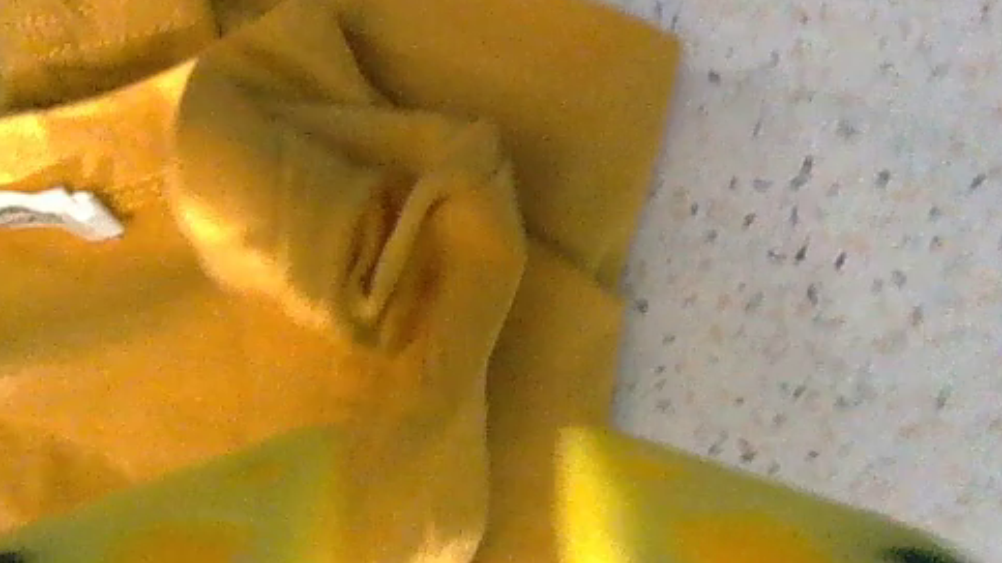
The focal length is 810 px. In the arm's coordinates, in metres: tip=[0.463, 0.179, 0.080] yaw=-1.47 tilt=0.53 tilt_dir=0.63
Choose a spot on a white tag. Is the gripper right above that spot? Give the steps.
White tag: pixel (77, 214)
Going straight down, the gripper lands at: (536, 355)
Gap right in the picture ≈ -0.079 m
Gap up in the picture ≈ 0.026 m
Picture right, in the arm's axes = (cos(yaw), sin(yaw)) = (cos(-1.47), sin(-1.47)) = (0.101, -0.995)
Picture up, in the arm's axes = (-sin(yaw), cos(yaw)) = (0.995, 0.101)
Move = gap right × picture right + gap up × picture up = -0.079 × (0.101, -0.995) + 0.026 × (0.995, 0.101) = (0.018, 0.081) m
Goal = tip + move = (0.463, 0.179) + (0.018, 0.081) = (0.481, 0.260) m
Distance to move = √(0.018² + 0.081²) = 0.083 m
Lined up (within 0.02 m)? 0.083 ≥ 0.02, so no
